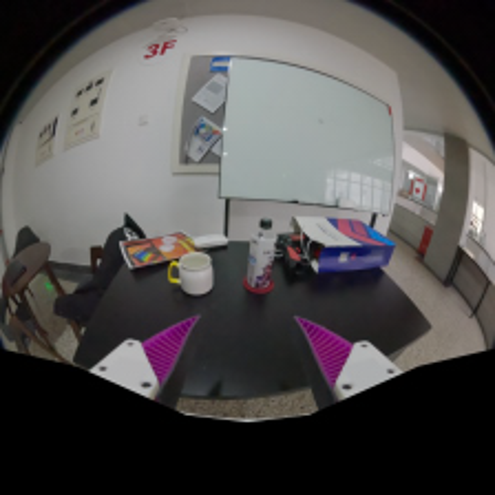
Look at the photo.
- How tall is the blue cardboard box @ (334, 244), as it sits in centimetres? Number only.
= 11.0
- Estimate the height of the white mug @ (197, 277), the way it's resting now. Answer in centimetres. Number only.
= 8.5
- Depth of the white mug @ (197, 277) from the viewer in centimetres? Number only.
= 45.2
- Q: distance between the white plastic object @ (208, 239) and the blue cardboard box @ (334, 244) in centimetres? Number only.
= 44.7
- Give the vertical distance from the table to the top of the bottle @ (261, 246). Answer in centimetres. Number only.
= 15.9
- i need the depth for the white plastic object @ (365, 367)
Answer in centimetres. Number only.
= 7.0
